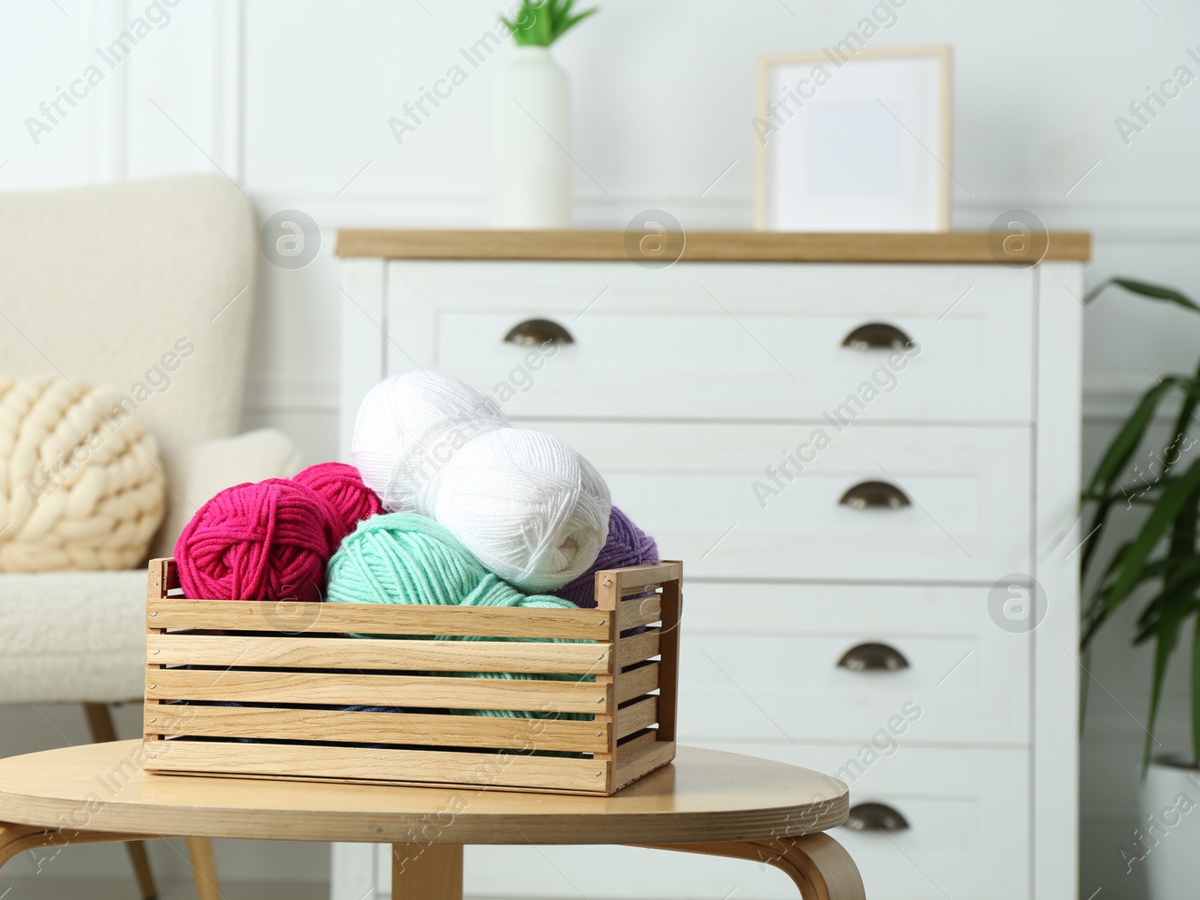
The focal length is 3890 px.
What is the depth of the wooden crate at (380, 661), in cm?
278.3
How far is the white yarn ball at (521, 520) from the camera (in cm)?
284.2
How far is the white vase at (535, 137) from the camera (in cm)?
452.5
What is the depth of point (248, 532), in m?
2.94
